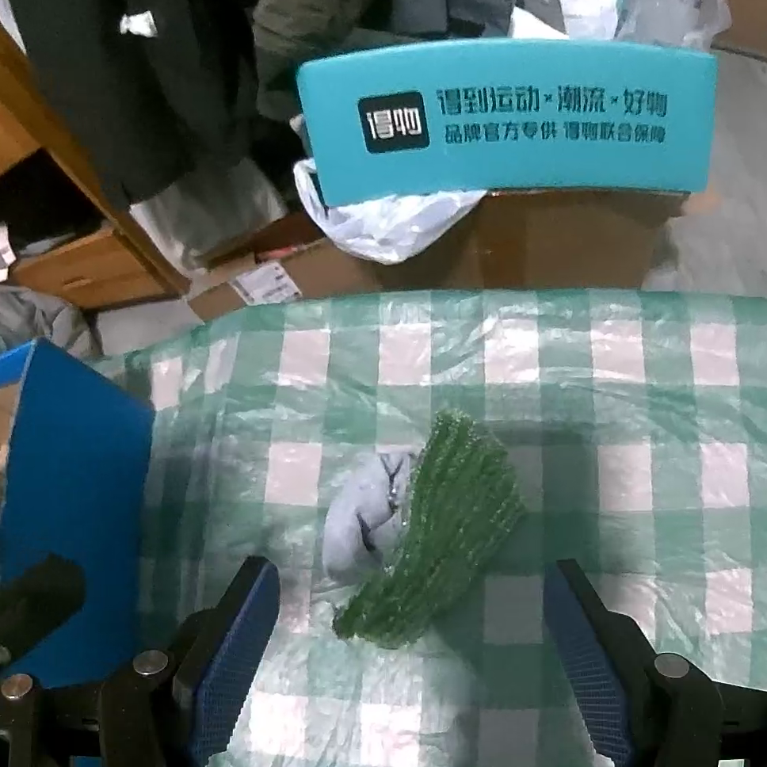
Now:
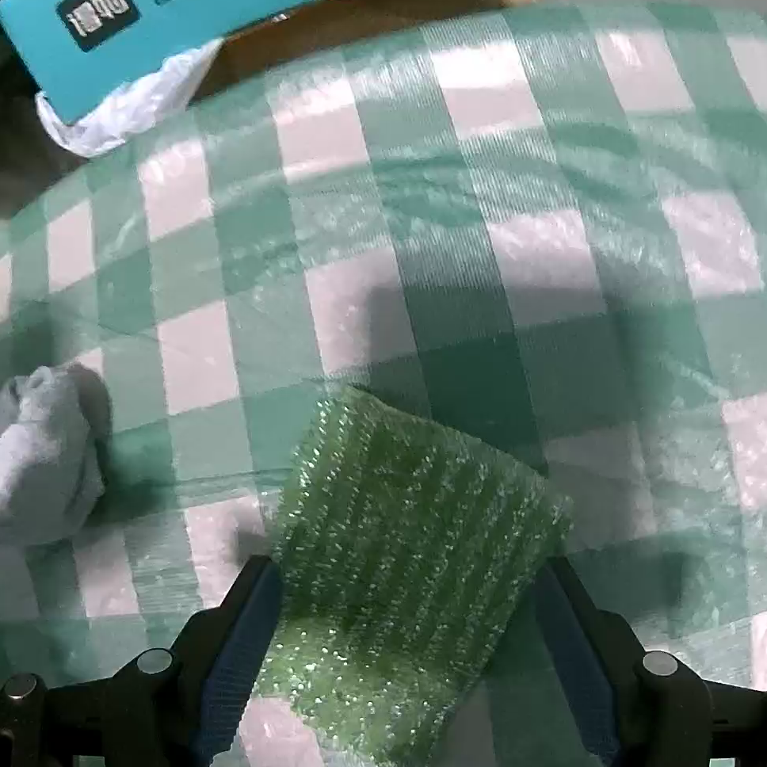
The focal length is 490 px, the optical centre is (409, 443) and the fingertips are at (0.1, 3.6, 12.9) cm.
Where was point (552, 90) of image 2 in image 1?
[746, 363]
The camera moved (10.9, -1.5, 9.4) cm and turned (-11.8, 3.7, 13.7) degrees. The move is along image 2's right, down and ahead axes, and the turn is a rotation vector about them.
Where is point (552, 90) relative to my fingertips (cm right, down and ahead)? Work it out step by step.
Same point in image 1: (746, 363)
Lens distortion: too large to triangulate
Depth by eye ≈ 12.9 cm
Right of the camera ≈ 4.8 cm
Down from the camera ≈ -12.0 cm
Offset = (right, down, depth) - fingertips = (4.8, -12.0, 12.9) - (0.1, 3.6, 12.9) = (4.7, -15.6, 0.0) cm
Would closing now pinch that exact spot? no
